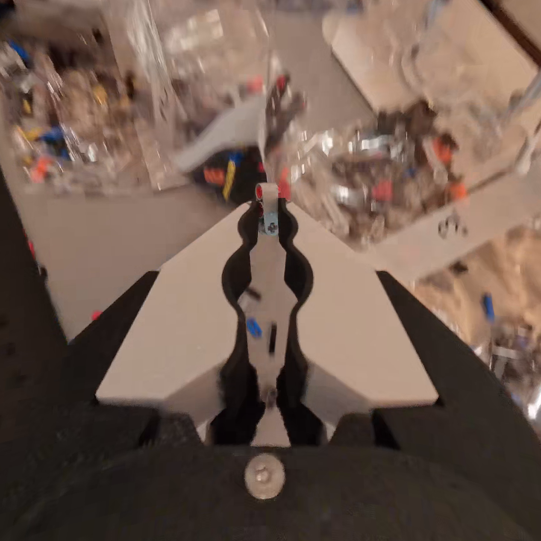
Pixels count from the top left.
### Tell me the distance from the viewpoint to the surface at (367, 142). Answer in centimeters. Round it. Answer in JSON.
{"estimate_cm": 31}

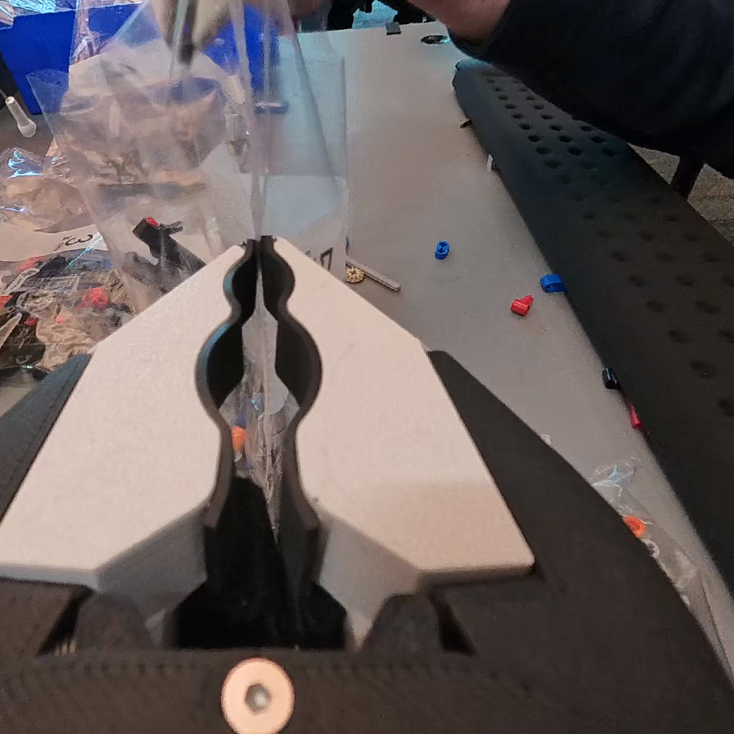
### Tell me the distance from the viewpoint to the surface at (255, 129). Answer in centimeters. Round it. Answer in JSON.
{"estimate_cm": 14}

